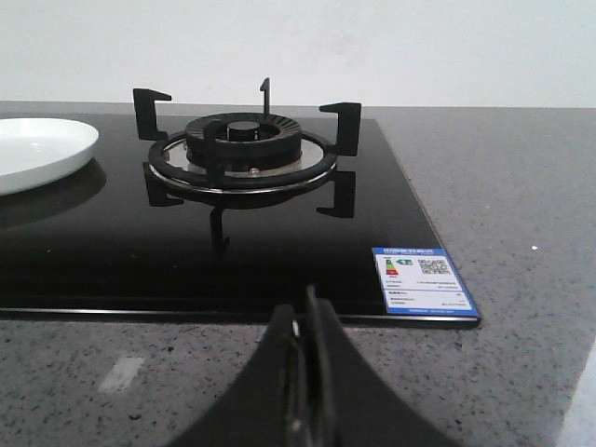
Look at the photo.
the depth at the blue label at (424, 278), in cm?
26.3 cm
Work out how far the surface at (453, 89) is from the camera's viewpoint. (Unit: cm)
68.3 cm
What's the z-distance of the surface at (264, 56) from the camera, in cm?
66.3 cm
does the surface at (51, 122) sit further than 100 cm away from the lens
no
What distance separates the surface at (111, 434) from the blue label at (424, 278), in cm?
17.4 cm
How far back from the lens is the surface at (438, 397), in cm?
19.4 cm
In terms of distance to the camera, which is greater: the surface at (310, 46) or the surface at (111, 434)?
the surface at (310, 46)
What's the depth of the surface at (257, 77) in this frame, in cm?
67.9 cm
